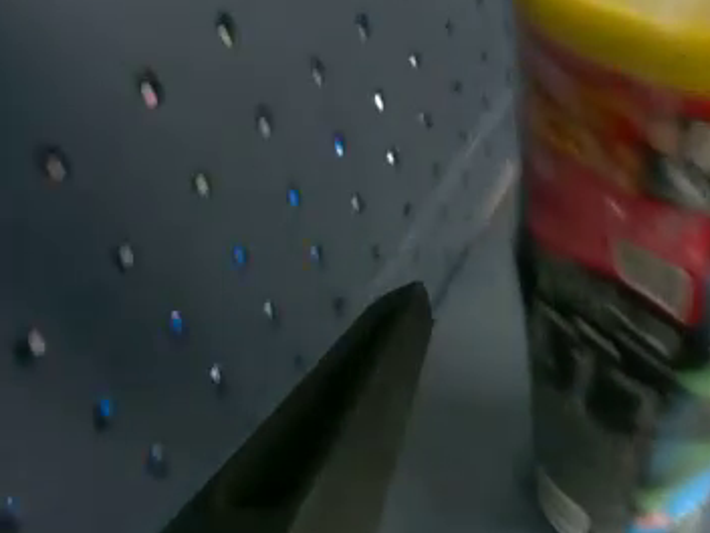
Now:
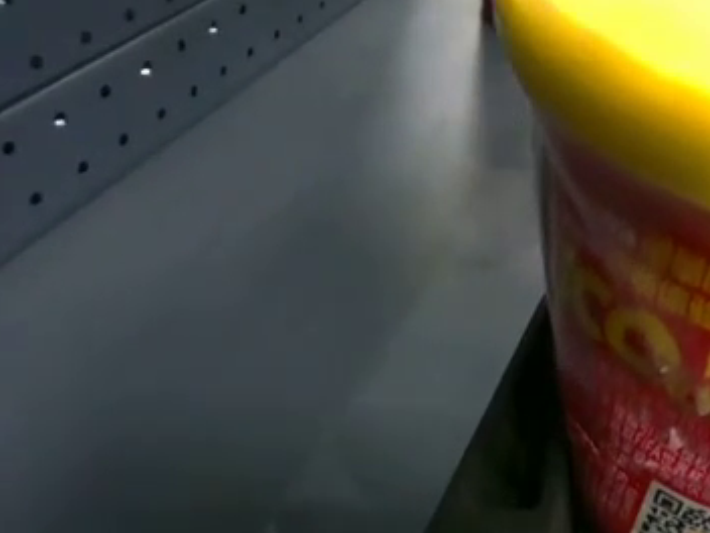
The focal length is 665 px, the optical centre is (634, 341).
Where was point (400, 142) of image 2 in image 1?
out of view
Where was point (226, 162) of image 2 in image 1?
hidden
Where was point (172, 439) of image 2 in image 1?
hidden
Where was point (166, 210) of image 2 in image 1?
hidden
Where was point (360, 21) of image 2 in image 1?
hidden
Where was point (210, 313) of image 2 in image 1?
hidden
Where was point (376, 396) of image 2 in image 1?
out of view
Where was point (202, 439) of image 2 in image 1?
hidden
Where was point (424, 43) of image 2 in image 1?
hidden
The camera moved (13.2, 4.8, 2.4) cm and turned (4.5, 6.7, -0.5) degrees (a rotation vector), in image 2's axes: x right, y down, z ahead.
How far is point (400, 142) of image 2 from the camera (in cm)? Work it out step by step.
Same point in image 1: out of view, so can't triangulate
Estimated depth ~ 36.0 cm
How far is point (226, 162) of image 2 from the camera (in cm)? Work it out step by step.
Same point in image 1: hidden, so can't triangulate
Estimated depth ~ 32.7 cm
